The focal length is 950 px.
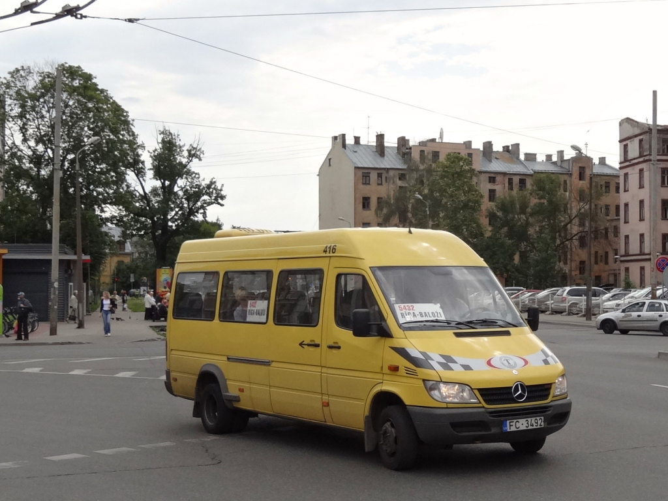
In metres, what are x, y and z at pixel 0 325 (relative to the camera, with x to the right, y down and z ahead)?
(-12.27, 2.75, 34.84)

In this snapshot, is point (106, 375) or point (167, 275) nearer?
point (106, 375)

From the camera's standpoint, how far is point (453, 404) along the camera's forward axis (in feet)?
26.0

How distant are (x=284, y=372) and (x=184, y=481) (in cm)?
202

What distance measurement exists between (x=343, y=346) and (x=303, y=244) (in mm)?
1464

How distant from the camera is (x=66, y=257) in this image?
158 feet

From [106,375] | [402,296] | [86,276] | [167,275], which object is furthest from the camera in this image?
[86,276]

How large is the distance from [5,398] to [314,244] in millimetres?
7513

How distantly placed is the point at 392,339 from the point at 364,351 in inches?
14.3

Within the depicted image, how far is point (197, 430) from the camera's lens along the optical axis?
11.5m

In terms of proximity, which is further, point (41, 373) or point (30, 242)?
point (30, 242)

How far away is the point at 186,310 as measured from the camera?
470 inches

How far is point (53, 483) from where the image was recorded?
8039 millimetres

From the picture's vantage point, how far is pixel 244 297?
35.5ft

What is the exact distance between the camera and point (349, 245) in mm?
9367

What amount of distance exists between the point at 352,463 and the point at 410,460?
84cm

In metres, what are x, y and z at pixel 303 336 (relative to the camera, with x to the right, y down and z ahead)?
(-0.31, 0.87, 9.62)

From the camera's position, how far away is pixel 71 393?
623 inches

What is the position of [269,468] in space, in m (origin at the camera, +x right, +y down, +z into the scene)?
(-0.59, 2.00, 8.66)

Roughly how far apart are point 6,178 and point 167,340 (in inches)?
1980

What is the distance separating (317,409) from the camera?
933 cm

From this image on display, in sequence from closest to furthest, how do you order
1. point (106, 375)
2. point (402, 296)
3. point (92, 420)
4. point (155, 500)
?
point (155, 500), point (402, 296), point (92, 420), point (106, 375)

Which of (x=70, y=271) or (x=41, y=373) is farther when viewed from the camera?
(x=70, y=271)
